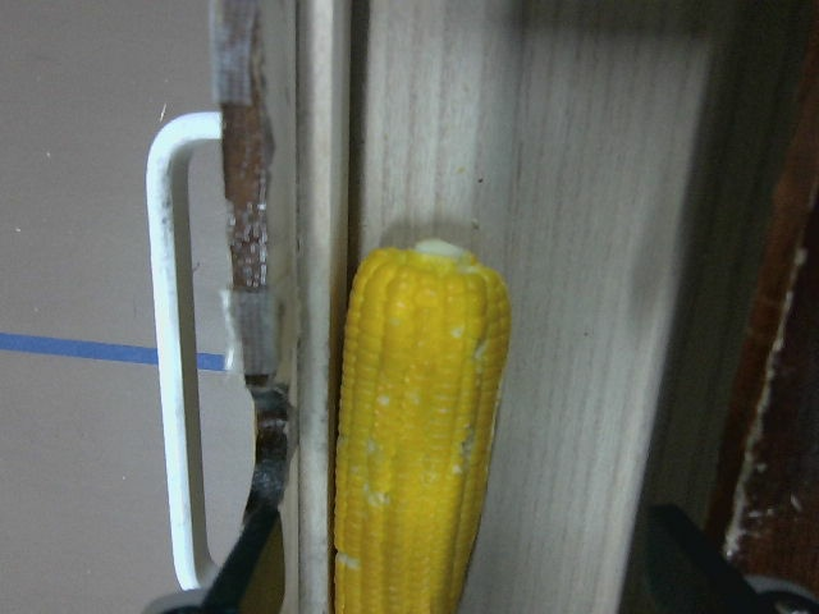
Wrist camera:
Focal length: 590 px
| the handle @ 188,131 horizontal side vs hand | left |
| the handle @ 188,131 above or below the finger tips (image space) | above |
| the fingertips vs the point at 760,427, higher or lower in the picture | lower |
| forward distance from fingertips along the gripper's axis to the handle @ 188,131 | 2 cm |
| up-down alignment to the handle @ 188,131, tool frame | up 11 cm |
